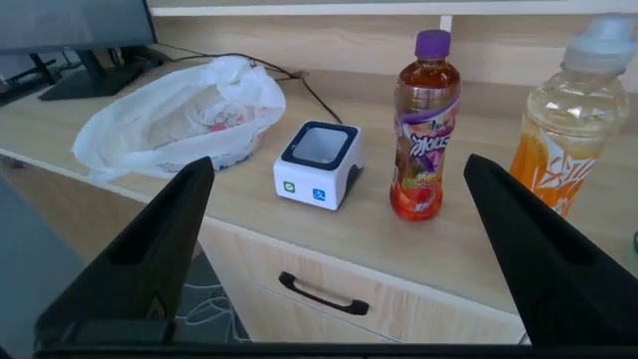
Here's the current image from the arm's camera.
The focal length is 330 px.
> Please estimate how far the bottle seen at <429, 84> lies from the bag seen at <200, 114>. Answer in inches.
That's roughly 20.7 in.
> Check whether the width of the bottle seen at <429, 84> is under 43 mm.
no
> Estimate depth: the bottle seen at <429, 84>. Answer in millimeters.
Somewhere near 287 mm.
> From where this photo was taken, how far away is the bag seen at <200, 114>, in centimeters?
Depth: 68.0 cm.
